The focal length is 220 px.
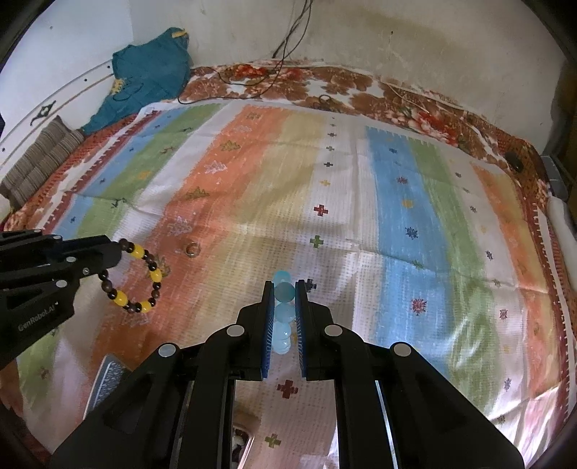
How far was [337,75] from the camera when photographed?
61.6 cm

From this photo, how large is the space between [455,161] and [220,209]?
0.585 meters

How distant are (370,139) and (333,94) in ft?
0.836

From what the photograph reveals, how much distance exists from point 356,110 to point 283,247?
51.0 centimetres

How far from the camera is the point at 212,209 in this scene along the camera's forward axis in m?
0.303

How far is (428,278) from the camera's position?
24.6 cm

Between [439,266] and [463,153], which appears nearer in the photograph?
[439,266]

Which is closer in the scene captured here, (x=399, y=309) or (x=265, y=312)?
(x=265, y=312)

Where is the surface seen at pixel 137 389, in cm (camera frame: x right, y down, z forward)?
(-4.7, 4.8, 4.5)

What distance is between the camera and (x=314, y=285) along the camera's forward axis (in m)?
0.242

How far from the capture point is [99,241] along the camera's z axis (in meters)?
0.117

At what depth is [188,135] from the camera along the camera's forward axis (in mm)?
423

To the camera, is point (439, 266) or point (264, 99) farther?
point (264, 99)

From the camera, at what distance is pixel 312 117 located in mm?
490

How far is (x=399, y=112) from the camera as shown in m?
0.544

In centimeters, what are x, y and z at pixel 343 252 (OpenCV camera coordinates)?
(6.7, 2.0, 26.2)

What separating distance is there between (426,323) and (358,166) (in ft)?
0.925

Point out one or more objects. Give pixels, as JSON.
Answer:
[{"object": "brown-and-yellow beaded bracelet", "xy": [139, 276]}]
